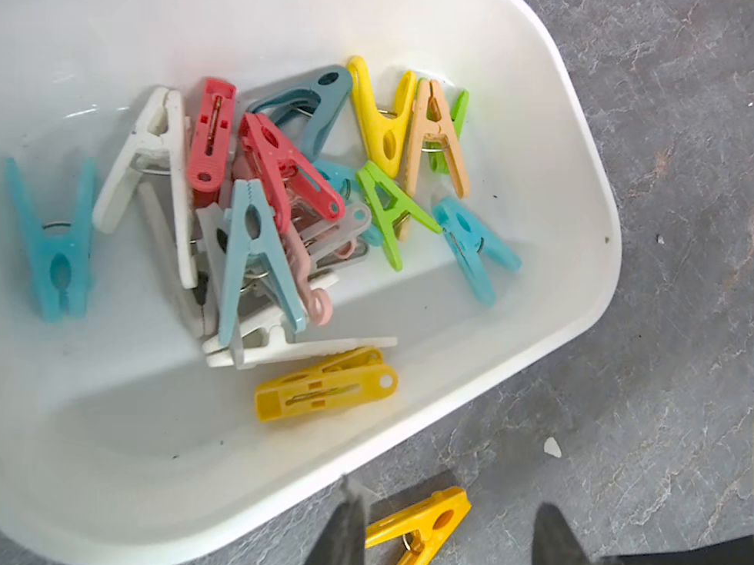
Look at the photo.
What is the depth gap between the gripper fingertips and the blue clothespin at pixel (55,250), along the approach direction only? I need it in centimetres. 9 centimetres
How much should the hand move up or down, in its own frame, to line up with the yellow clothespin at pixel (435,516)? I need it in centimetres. down: 12 centimetres
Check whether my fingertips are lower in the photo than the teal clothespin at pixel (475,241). yes
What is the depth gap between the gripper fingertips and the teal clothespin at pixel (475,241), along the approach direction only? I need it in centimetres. 17 centimetres
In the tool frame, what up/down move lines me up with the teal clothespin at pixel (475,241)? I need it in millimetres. down: 36 millimetres
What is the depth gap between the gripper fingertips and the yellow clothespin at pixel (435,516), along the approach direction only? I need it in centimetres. 8 centimetres
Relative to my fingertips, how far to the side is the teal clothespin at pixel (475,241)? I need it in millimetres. right: 17 millimetres
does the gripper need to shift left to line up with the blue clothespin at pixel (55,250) yes
